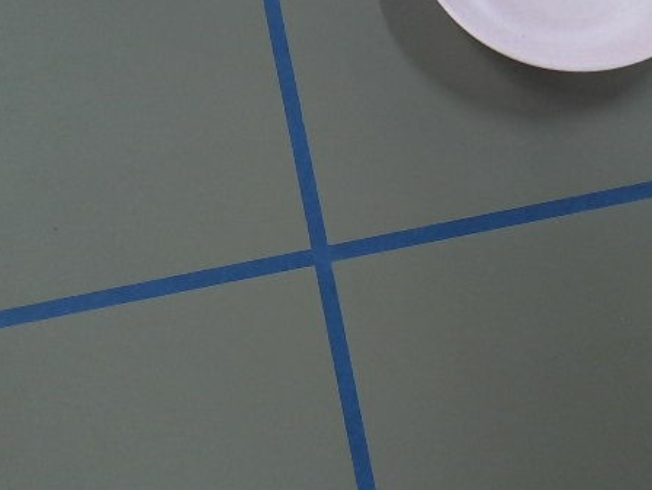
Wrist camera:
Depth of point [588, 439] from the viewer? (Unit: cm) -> 39.2 centimeters
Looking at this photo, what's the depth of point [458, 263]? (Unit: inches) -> 15.9 inches
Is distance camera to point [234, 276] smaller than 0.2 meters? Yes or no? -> no
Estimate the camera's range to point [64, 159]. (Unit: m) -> 0.416 meters
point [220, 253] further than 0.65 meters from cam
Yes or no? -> no
